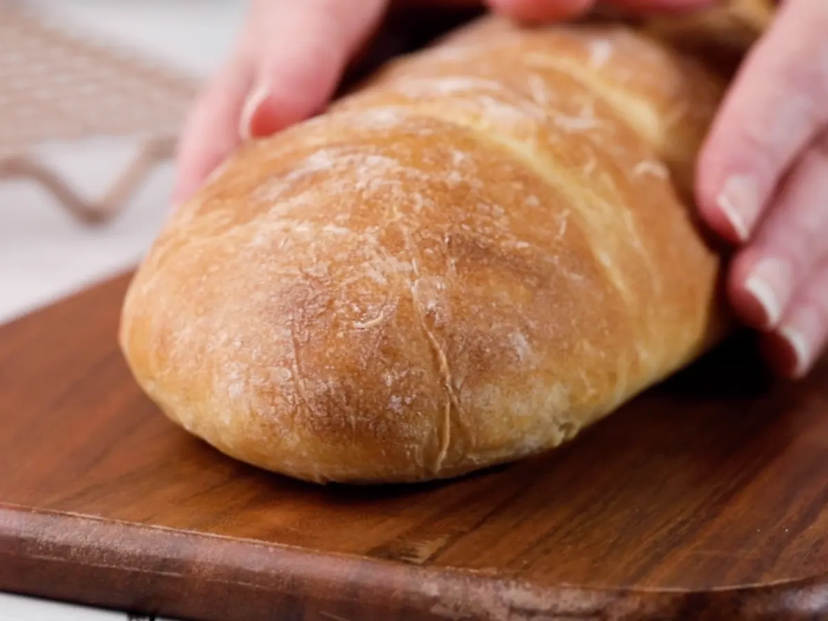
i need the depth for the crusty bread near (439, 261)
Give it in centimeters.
It's about 31.6 centimeters away.

